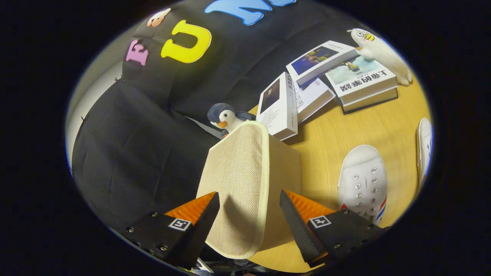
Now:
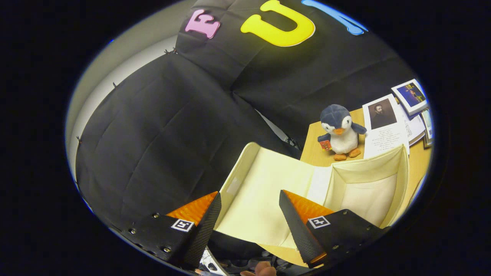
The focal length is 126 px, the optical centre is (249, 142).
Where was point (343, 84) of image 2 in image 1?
[249, 78]
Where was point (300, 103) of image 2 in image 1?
hidden
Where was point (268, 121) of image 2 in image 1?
[204, 126]
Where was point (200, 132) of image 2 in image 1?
[149, 148]
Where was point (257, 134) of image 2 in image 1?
[196, 140]
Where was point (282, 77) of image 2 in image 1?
[199, 87]
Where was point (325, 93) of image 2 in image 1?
[237, 91]
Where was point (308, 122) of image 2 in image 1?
hidden
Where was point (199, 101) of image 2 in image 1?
[144, 122]
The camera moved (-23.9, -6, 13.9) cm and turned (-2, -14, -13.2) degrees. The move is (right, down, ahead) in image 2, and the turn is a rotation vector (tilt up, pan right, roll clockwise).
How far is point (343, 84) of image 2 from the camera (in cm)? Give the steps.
In image 1: (249, 78)
Lens distortion: too large to triangulate
Depth ≈ 44.3 cm
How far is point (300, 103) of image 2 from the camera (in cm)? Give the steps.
In image 1: hidden, so can't triangulate
Depth ≈ 73.1 cm
